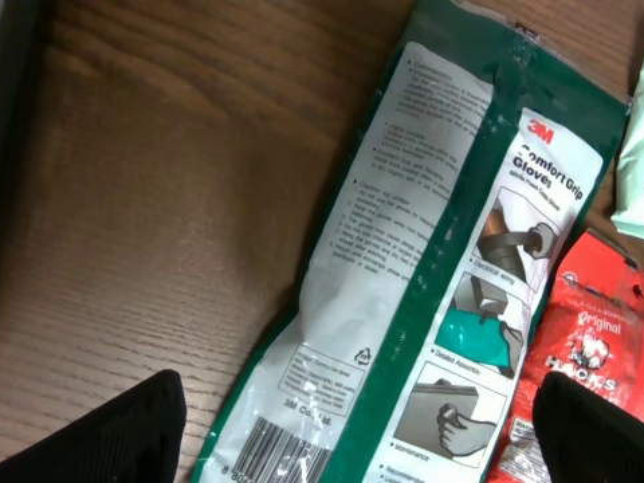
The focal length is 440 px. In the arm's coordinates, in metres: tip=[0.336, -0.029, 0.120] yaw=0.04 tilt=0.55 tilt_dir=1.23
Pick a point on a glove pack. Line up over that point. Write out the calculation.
Glove pack: pixel (434, 270)
Spot straight below the gripper: (301, 330)
Error right in the image ≈ 0.060 m
Error up in the image ≈ 0.027 m
Image right, in the arm's axes = (cos(yaw), sin(yaw)) = (cos(0.04), sin(0.04)) = (0.999, 0.040)
Image up, in the arm's axes = (-sin(yaw), cos(yaw)) = (-0.040, 0.999)
Move = error right × image right + error up × image up = 0.060 × (0.999, 0.040) + 0.027 × (-0.040, 0.999) = (0.059, 0.029) m
Goal = tip + move = (0.336, -0.029) + (0.059, 0.029) = (0.395, 0.000) m
Distance to move = √(0.059² + 0.029²) = 0.066 m
Lined up already (within 0.02 m)? 0.066 ≥ 0.02, so no
